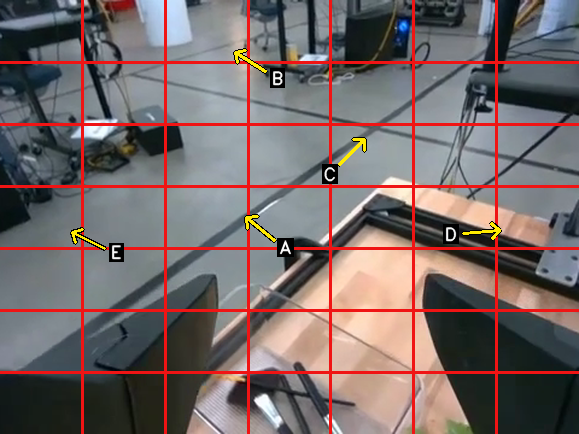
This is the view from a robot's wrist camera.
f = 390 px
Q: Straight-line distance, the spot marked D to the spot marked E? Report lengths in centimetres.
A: 229 centimetres.
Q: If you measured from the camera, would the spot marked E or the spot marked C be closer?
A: The spot marked E.
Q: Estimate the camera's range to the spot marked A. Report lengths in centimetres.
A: 229 centimetres.
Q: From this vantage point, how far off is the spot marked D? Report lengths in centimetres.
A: 69 centimetres.
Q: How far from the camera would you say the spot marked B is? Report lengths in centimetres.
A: 541 centimetres.
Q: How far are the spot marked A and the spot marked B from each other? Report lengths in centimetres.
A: 390 centimetres.
